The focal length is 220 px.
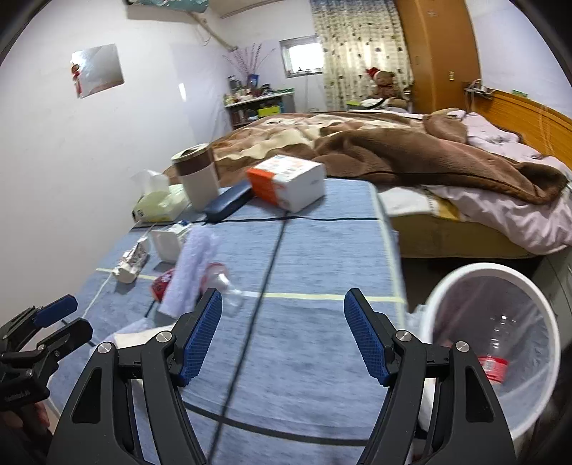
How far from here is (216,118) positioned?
206.5 cm

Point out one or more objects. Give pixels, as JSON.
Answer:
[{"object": "bin", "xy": [493, 343]}]

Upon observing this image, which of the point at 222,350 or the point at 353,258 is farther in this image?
the point at 353,258

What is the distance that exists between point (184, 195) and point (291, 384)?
18.28 inches

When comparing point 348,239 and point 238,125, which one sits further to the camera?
point 238,125

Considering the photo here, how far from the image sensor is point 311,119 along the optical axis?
1361mm

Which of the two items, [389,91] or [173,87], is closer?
[173,87]

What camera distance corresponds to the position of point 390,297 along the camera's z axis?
0.218 meters

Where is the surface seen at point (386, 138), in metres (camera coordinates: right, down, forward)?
(0.328, -0.306, 0.578)

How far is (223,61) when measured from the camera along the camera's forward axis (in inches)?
77.24

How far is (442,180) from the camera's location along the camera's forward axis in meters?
0.493

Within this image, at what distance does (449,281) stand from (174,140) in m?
1.963

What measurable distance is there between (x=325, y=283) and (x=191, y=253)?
15.9 centimetres

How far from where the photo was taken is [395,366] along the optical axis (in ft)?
0.200

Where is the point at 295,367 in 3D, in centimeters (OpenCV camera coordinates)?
(1.4, 12.3, 18.2)

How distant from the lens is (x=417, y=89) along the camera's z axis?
1.569 metres

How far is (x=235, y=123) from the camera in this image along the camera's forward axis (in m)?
2.338

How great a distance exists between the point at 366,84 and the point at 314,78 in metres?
0.609
